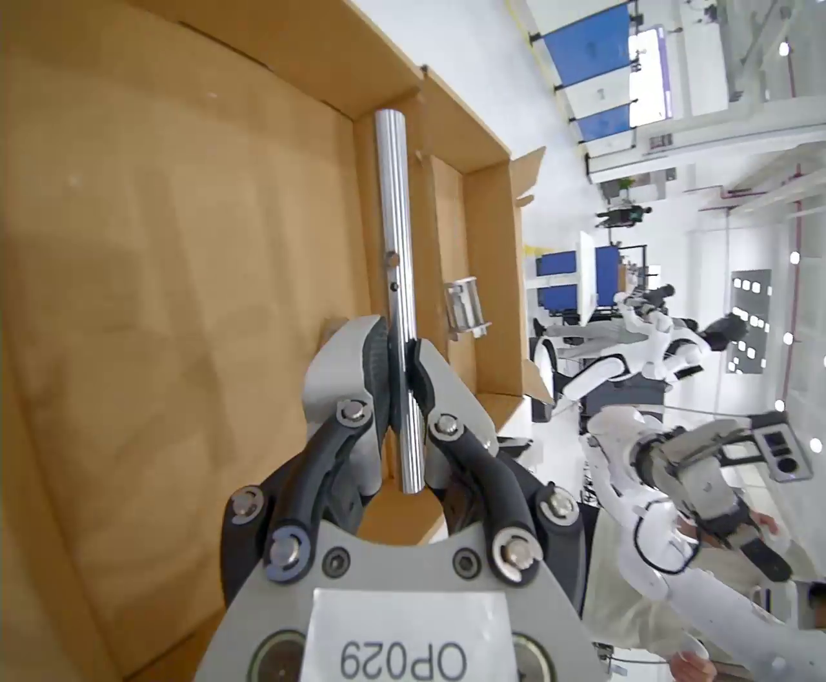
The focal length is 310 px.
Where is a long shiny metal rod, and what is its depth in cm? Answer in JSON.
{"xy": [392, 194], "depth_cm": 12.1}
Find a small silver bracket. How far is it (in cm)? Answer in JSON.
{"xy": [464, 310], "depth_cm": 32.6}
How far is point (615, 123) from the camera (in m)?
4.168
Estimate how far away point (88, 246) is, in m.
0.118
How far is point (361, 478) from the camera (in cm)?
8.8
